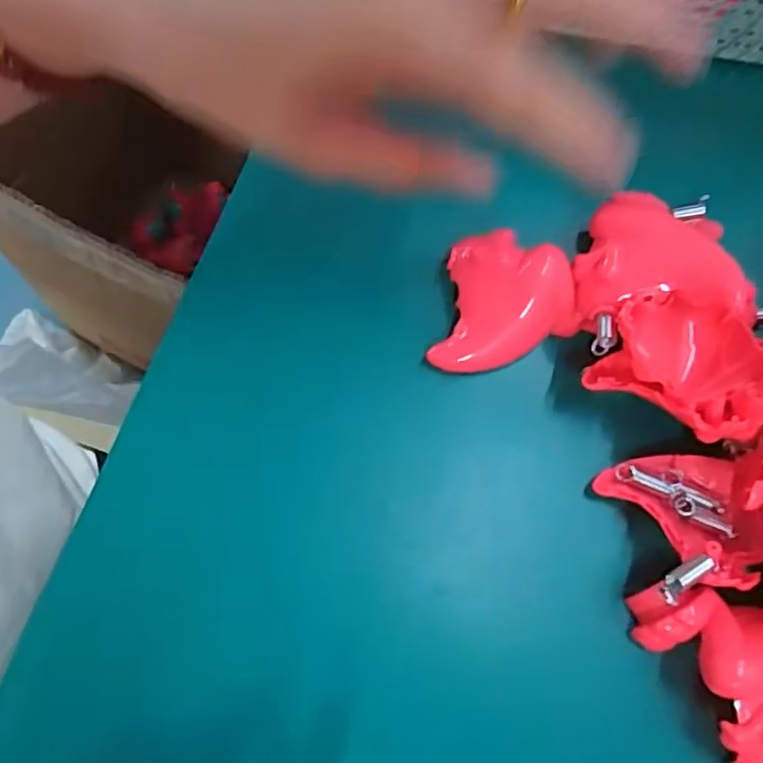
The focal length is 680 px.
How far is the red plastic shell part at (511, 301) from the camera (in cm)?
27.2
